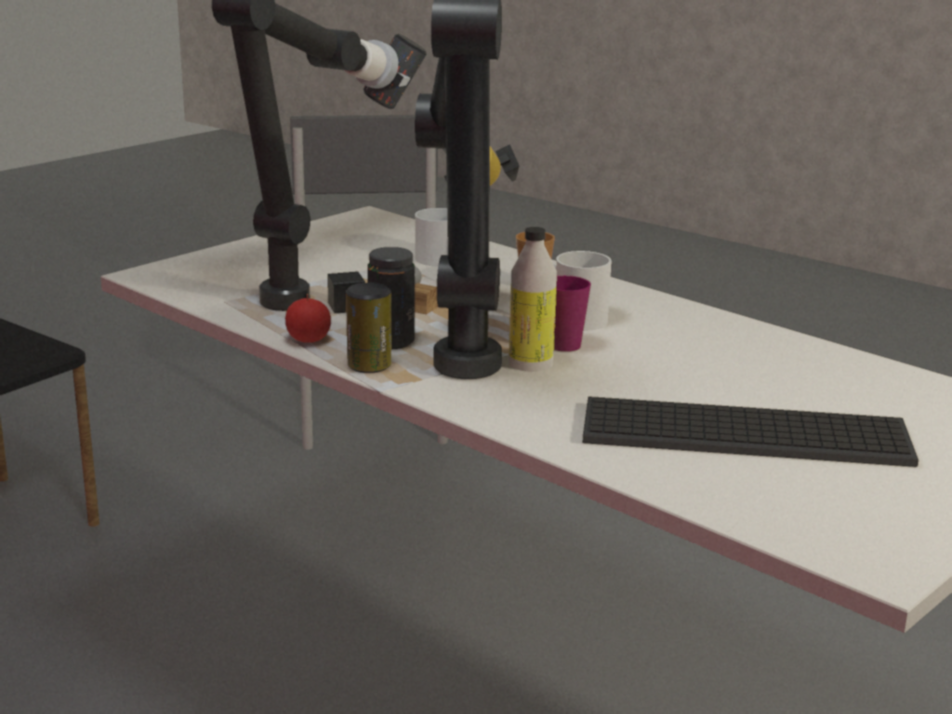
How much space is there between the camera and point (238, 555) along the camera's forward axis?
3.303 meters

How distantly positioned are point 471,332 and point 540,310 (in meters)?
0.106

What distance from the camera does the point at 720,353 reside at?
83.92 inches

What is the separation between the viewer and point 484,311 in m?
2.010

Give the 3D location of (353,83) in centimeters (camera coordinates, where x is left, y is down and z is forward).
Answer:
(60.1, -134.6, 675.8)

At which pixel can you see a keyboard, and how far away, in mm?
(748, 431), 1830 mm

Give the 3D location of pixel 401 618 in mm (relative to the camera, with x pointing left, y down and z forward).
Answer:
(167, 583, 3063)

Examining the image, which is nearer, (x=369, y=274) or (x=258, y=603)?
(x=369, y=274)

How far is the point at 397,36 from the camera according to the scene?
2448 mm

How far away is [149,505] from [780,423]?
2.106 m

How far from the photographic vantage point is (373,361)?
2.022 metres

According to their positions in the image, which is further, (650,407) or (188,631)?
(188,631)

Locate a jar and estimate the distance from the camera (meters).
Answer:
(401, 285), 2.079 meters

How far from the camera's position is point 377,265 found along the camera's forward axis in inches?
81.53

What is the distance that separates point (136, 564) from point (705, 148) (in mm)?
3272

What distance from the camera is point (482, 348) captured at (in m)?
2.029

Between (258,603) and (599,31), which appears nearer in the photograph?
(258,603)

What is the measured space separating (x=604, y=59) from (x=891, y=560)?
4532 millimetres

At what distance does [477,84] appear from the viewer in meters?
1.822
